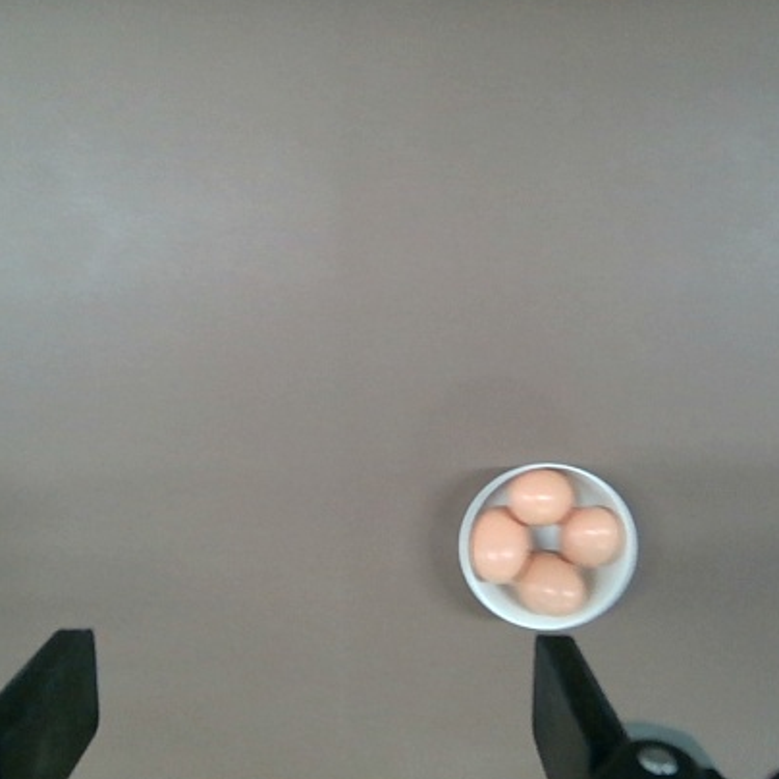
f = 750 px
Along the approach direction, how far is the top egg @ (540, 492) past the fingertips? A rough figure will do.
About 0.35 meters

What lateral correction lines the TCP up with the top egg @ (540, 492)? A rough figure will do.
Right 0.13 meters

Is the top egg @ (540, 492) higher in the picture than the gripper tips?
Yes

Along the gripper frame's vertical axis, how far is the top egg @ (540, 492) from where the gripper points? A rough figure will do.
Down 0.06 meters

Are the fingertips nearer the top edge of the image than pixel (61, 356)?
No

